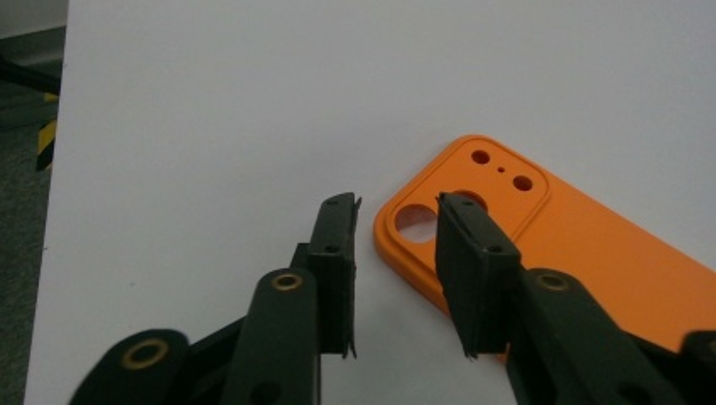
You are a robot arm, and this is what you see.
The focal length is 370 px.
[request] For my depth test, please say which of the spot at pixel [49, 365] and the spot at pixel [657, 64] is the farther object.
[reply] spot at pixel [657, 64]
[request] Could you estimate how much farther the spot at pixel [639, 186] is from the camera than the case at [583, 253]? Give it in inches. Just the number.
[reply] 1
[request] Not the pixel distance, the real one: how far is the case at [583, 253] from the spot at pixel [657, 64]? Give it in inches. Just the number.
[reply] 6
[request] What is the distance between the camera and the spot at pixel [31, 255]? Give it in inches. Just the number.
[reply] 38
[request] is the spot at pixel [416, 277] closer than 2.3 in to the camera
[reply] no
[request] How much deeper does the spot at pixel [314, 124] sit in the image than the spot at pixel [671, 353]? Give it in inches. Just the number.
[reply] 5
